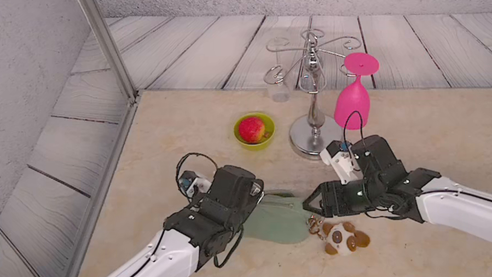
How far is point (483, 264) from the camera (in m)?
0.892
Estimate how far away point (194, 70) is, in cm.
121.7
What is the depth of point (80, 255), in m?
0.940
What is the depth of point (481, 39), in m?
1.138
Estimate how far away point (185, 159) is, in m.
0.648
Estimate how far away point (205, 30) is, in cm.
111.5
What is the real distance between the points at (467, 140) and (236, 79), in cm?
68.2
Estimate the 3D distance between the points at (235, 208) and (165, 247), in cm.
13.6
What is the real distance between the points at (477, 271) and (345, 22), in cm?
67.0
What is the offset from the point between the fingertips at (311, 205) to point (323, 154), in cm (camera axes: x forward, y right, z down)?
-2.2, 2.3, -10.8
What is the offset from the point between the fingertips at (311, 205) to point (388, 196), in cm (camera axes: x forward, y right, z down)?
-17.5, 12.3, -5.1
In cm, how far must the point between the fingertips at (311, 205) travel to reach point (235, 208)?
23.5
